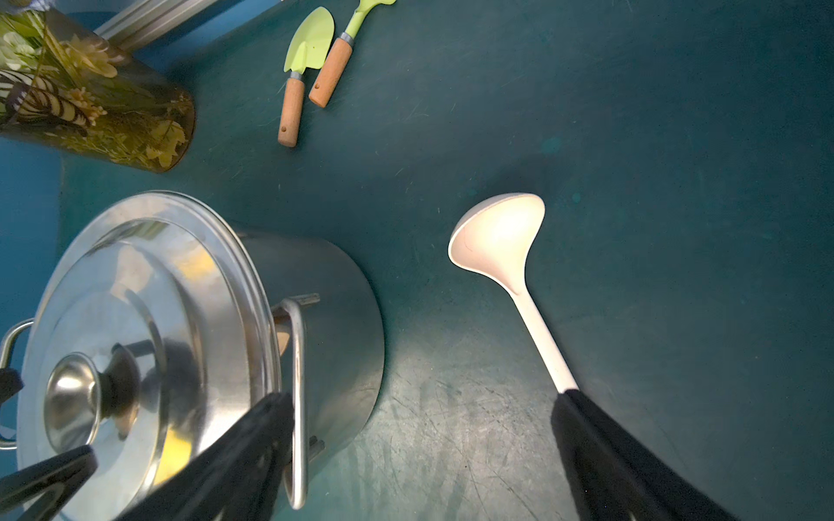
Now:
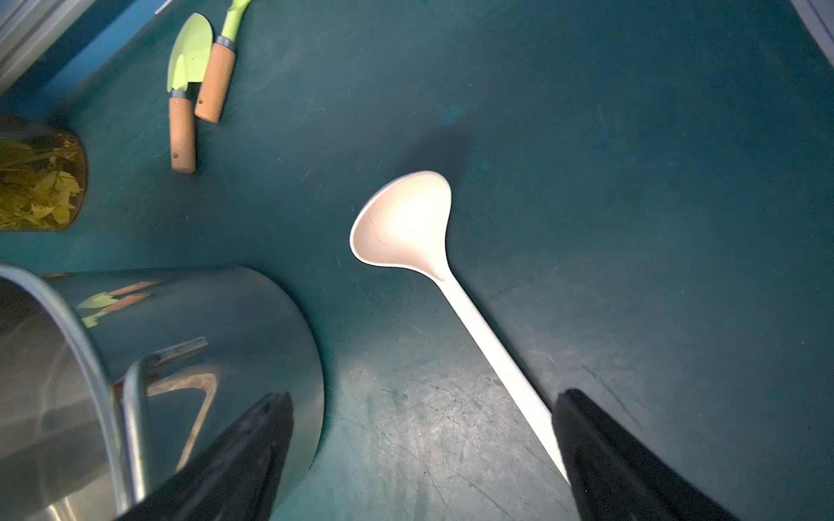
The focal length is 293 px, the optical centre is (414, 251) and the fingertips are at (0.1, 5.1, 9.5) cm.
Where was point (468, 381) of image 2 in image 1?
[524, 392]
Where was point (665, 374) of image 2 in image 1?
[726, 432]
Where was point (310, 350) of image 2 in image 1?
[378, 330]
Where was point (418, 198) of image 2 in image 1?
[514, 216]
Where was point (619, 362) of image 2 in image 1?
[679, 410]
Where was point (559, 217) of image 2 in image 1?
[642, 261]
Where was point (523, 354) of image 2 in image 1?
[583, 379]
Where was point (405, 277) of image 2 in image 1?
[479, 283]
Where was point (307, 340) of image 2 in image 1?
[377, 320]
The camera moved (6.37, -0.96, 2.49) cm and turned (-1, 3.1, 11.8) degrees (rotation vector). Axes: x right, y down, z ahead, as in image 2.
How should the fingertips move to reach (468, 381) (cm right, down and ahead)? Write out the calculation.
Same point in image 1: (524, 392)
Lens distortion: small
Without the rotation = (524, 392) rotated by (1, -3.1, -11.8) degrees = (531, 360)
Shift in x = 531 - 468 = 63 px
Pixels from centre = 531 - 414 = 117 px
Depth = (focal length * move right - pixels from centre * move ahead) / shift = (293 * 6.37 - 117 * 2.49) / 63 = (1866.41 - 291.33) / 63 = 1575.08 / 63 = 25.0 cm
Right of the camera ≈ 4.6 cm
Down from the camera ≈ 10.4 cm
Offset = (right, down, depth) - fingertips = (4.6, 10.4, 25.0) - (0.1, 5.1, 9.5) = (4.5, 5.3, 15.5) cm
Is that point where the fingertips would close? no
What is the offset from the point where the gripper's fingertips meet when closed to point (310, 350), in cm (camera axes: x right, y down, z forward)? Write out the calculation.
Same point in image 1: (378, 330)
Lens distortion: small
Without the rotation = (378, 330) rotated by (1, -3.1, -11.8) degrees = (379, 332)
Shift in x = 379 - 310 = 69 px
Pixels from centre = 379 - 414 = -35 px
Depth = (focal length * move right - pixels from centre * move ahead) / shift = (293 * 6.37 - (-35) * 2.49) / 69 = (1866.41 - (-87.15)) / 69 = 1953.56 / 69 = 28.3 cm
Right of the camera ≈ -10.2 cm
Down from the camera ≈ 8.9 cm
Offset = (right, down, depth) - fingertips = (-10.2, 8.9, 28.3) - (0.1, 5.1, 9.5) = (-10.3, 3.8, 18.8) cm
Is that point where the fingertips would close? no
